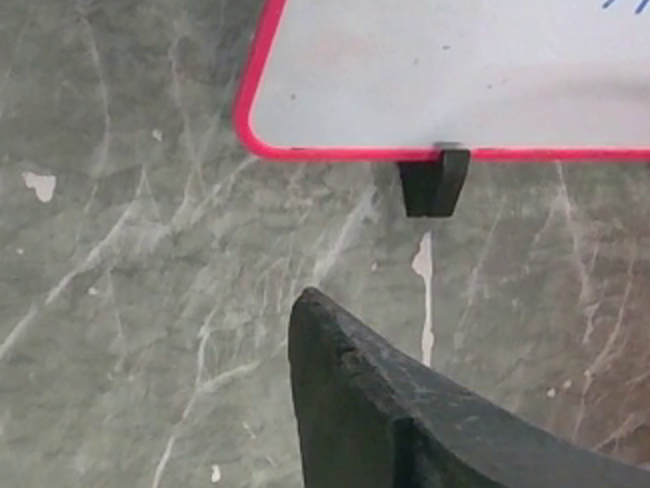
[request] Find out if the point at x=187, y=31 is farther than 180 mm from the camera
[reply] Yes
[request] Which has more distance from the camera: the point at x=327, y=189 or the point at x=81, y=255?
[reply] point at x=327, y=189
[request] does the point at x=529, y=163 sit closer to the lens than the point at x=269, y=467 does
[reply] No
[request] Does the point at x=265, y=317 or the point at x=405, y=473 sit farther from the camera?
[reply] point at x=265, y=317
